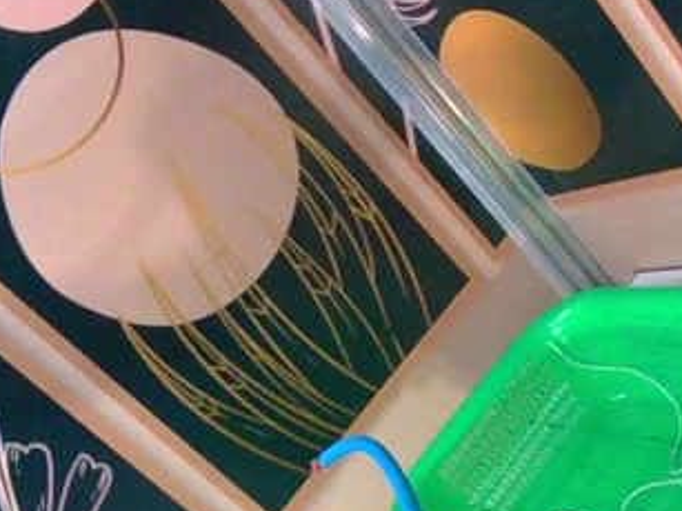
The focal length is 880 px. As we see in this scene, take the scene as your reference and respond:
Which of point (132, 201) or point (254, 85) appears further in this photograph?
point (254, 85)

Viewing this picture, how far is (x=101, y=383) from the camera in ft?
2.446

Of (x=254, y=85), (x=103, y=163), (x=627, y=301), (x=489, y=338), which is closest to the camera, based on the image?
(x=627, y=301)

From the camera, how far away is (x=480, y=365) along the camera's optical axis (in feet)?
2.937

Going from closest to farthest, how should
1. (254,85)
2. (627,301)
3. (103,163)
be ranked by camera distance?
(627,301)
(103,163)
(254,85)

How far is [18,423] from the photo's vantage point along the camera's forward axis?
718 millimetres

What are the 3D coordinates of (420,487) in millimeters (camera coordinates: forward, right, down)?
(689, 64, 186)

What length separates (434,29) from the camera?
824 mm

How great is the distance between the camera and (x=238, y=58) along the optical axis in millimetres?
815

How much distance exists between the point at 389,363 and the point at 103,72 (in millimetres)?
365

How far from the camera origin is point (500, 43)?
30.45 inches

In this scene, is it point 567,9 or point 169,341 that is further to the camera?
point 169,341

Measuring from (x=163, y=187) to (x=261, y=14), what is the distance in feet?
0.606

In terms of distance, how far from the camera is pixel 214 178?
0.799 metres

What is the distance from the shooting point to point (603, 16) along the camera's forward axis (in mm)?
671

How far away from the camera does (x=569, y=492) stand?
68.6 cm

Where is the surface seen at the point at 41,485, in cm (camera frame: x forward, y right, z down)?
(71.9, -24.2, 18.7)

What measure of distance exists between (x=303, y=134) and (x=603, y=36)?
0.287 meters

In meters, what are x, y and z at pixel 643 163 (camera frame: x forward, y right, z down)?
(0.758, 0.265, -0.081)

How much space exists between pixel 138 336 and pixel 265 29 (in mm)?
299

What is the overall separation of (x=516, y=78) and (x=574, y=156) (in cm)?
9.3

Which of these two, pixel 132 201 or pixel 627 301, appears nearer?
pixel 627 301

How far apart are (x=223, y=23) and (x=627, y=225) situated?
0.420 m
